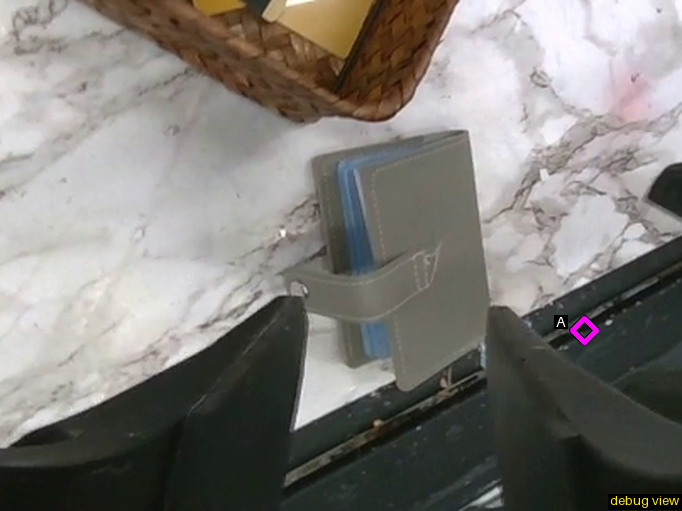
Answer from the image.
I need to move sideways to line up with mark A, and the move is 10.8 cm right.
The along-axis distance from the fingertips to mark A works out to 13.3 cm.
